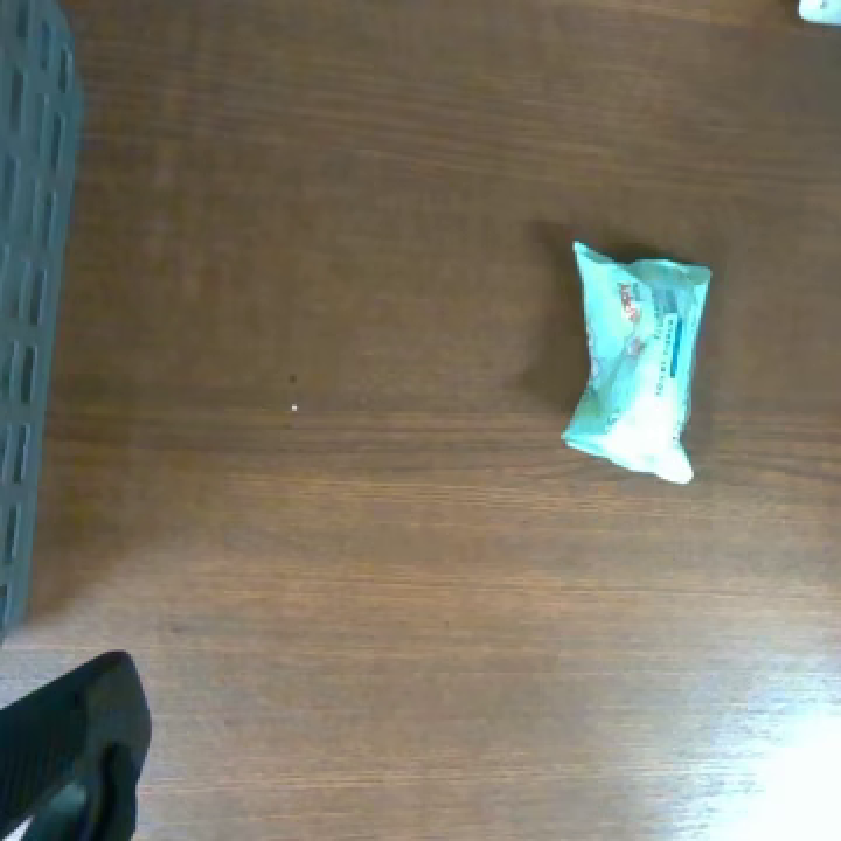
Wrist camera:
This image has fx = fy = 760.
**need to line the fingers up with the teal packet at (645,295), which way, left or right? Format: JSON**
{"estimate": "right"}

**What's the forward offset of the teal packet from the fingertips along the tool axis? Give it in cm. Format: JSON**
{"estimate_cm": 31.9}

